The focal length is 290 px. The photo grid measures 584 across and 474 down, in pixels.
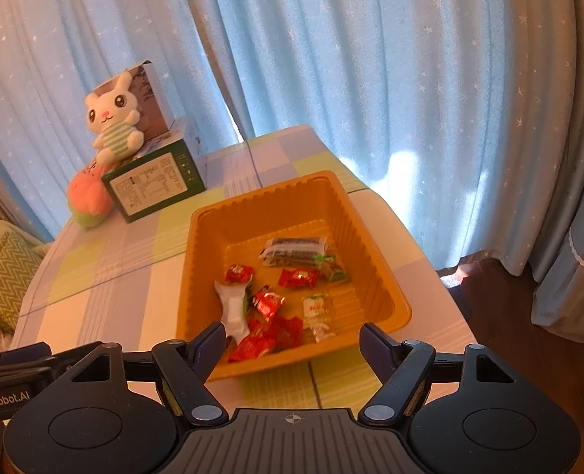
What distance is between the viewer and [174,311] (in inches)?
14.67

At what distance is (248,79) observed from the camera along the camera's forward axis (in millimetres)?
745

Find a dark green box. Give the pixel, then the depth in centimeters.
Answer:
[156,184], 56.2 centimeters

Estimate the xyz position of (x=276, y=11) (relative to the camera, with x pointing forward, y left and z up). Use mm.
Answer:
(602, 40, 589)

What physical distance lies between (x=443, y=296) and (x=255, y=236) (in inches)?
10.86

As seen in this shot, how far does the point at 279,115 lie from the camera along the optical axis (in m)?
0.82

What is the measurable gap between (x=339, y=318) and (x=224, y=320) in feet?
0.41

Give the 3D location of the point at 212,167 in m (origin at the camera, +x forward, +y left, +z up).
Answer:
(0.691, 0.193, 0.171)

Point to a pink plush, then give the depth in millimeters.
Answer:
[89, 200], 572 millimeters

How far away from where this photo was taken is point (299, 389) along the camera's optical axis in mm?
259

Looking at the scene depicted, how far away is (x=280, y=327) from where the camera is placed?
267 mm

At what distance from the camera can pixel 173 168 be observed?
1.816ft

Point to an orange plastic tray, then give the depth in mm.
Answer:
[388, 296], 246 mm

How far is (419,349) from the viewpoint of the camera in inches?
3.30

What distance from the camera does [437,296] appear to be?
29.7 cm

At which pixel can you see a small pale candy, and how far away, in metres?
(318,310), 0.308 metres

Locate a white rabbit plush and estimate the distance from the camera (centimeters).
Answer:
[114,119], 49.3 centimeters

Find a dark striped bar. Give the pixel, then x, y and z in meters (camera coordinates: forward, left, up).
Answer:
(293, 251), at (0.372, -0.002, -0.018)

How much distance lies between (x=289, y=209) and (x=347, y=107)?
50.2 centimetres

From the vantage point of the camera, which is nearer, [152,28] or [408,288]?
[408,288]

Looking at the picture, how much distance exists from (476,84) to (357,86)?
34.3 cm

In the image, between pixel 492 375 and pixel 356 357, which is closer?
pixel 492 375

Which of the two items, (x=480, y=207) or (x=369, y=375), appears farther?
(x=480, y=207)
